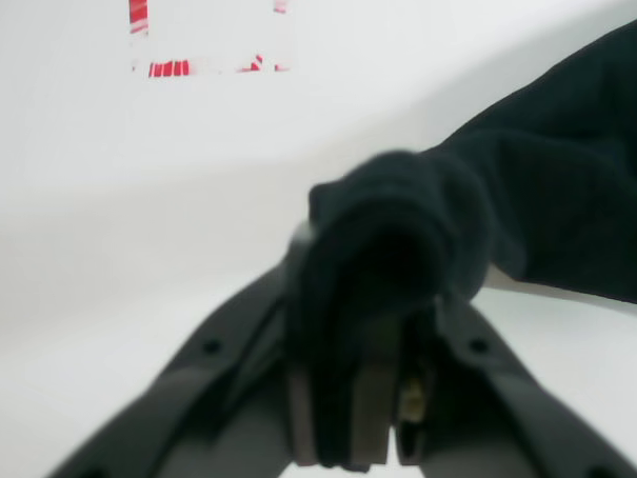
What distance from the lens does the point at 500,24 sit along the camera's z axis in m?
0.273

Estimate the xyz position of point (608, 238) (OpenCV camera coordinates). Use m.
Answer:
(0.121, 0.000, 0.231)

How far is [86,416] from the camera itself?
0.967ft

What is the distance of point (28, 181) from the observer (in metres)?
0.316

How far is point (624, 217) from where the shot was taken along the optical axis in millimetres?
229

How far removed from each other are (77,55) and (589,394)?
1.001 feet

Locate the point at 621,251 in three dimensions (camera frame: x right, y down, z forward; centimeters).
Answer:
(12.7, 0.5, 23.1)

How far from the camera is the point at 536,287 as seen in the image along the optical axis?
0.255 meters

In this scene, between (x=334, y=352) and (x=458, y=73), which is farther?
(x=458, y=73)

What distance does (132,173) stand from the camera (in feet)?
0.995

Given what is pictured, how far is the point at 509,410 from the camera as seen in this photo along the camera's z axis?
7.2 centimetres

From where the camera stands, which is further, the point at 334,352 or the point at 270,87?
the point at 270,87

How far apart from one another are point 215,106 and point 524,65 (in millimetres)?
151

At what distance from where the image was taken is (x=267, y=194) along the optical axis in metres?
0.287

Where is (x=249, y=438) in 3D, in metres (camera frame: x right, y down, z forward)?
(-0.011, 0.031, 0.086)

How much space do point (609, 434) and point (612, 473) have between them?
0.210 meters

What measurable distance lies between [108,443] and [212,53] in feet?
0.861

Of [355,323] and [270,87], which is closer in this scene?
[355,323]

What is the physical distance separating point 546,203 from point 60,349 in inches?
9.83

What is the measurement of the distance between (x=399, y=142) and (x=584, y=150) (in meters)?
0.083

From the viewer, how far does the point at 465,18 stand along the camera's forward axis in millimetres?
277
